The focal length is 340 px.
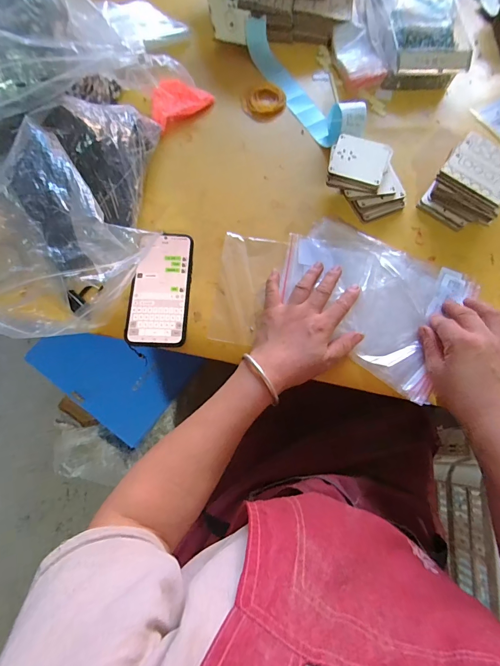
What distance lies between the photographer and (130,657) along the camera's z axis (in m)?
0.186

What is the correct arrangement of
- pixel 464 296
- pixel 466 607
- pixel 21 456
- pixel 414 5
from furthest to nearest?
pixel 21 456
pixel 414 5
pixel 464 296
pixel 466 607

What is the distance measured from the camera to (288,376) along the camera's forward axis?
0.392m

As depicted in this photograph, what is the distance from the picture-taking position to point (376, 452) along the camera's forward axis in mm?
574

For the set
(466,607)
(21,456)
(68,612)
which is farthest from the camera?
(21,456)

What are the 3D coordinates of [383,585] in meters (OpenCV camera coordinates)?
(0.106, 0.201, 0.274)

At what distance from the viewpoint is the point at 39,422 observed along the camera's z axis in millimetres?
1059

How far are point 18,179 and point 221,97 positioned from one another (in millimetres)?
384

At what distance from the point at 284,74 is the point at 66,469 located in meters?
0.947

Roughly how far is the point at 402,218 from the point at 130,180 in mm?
384

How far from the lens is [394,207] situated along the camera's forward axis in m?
0.503

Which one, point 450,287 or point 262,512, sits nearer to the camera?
point 262,512

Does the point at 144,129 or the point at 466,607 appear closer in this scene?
the point at 466,607

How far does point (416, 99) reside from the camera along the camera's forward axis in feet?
1.953

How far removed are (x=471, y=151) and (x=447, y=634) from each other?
0.549 meters

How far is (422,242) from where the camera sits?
49.1cm

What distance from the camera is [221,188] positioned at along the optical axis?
20.69 inches

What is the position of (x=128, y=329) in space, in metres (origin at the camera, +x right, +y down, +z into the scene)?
(-0.155, -0.005, 0.439)

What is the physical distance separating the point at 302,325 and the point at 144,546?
0.886 feet

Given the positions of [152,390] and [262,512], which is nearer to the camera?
[262,512]

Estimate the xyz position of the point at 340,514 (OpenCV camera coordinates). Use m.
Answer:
(0.080, 0.162, 0.306)

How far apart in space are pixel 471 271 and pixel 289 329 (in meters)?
0.286

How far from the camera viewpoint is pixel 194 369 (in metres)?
0.800
